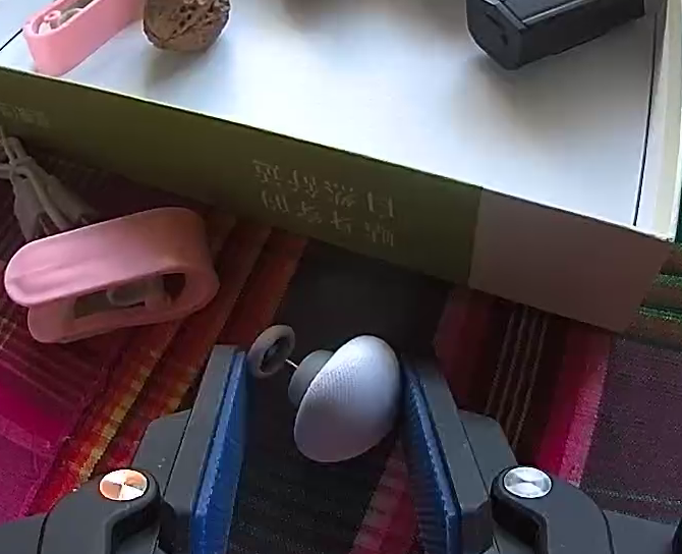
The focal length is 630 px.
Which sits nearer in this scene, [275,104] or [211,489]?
[211,489]

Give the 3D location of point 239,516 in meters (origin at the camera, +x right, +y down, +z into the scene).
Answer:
(-0.020, 0.049, 0.120)

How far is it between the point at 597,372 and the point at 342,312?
0.194 ft

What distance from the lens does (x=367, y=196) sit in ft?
0.41

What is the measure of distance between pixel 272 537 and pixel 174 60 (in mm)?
154

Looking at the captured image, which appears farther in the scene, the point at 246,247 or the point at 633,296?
the point at 246,247

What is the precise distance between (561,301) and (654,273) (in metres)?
0.02

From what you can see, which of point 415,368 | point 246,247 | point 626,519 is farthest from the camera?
point 246,247

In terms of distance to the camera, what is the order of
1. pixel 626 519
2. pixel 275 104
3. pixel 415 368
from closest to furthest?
1. pixel 626 519
2. pixel 415 368
3. pixel 275 104

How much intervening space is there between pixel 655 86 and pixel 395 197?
4.14 inches

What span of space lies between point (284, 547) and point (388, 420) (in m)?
0.03

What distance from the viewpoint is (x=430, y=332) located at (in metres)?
0.14

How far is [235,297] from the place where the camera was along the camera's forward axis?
5.82 inches

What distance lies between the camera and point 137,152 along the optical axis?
15.2 centimetres

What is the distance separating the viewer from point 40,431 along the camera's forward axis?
0.13m

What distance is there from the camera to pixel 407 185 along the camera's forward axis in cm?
11.8

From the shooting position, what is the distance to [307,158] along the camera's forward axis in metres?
0.12

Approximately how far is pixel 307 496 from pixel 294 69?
0.13 meters

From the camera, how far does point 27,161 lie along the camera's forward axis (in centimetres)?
16.4

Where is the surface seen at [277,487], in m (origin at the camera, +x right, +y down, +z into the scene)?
(-0.013, 0.043, 0.123)

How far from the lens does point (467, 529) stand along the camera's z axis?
0.250 ft

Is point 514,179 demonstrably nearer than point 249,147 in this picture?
No

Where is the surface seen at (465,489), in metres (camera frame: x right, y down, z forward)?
(0.017, 0.029, 0.081)
